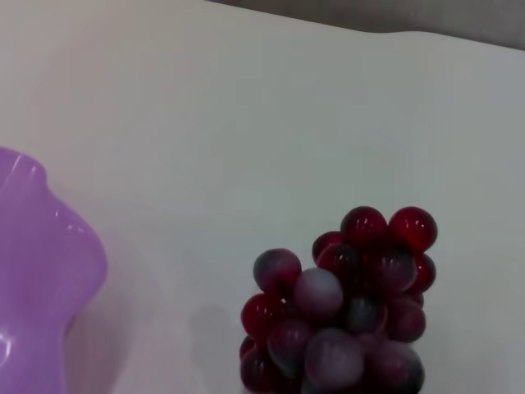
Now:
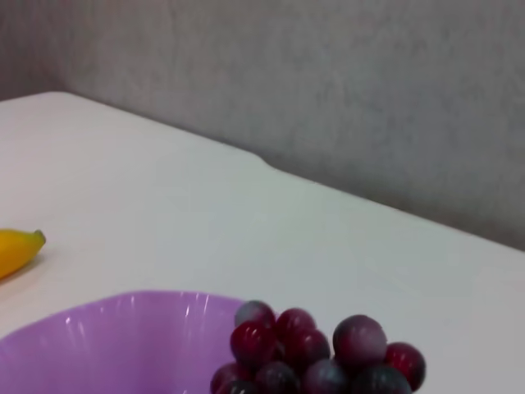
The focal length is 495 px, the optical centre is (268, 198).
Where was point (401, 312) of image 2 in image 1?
[196, 115]
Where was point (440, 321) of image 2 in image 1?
[236, 118]
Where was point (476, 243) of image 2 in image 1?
[296, 30]
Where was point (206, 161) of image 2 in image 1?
out of view
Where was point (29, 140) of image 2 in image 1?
out of view
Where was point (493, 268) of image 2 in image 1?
[308, 53]
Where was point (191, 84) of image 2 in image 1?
out of view
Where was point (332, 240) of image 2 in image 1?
[132, 49]
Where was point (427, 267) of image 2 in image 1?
[237, 63]
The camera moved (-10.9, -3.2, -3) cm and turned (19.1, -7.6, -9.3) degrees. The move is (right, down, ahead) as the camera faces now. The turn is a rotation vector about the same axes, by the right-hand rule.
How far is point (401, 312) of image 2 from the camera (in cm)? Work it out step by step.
Match in image 1: (196, 115)
Lens distortion: small
With the camera's turn undone = (196, 115) rotated by (-19.1, 7.6, 9.3) degrees = (263, 276)
Disparity in x = 263 − 401 = -138 px
Pixels from centre = 263 − 268 = -5 px
Depth = (focal length × move right − pixels from centre × move ahead) ÷ disparity = (495 × (-10.9) − (-5) × (-3)) ÷ (-138) = (-5395.5 − 15) ÷ (-138) = -5410.5 ÷ (-138) = 39.2 cm
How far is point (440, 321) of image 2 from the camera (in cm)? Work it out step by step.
Match in image 1: (236, 118)
Lens distortion: small
With the camera's turn undone = (236, 118) rotated by (-19.1, 7.6, 9.3) degrees = (302, 285)
Disparity in x = 302 − 440 = -138 px
Pixels from centre = 302 − 268 = 34 px
Depth = (focal length × move right − pixels from centre × move ahead) ÷ disparity = (495 × (-10.9) − 34 × (-3)) ÷ (-138) = (-5395.5 − (-102)) ÷ (-138) = -5293.5 ÷ (-138) = 38.4 cm
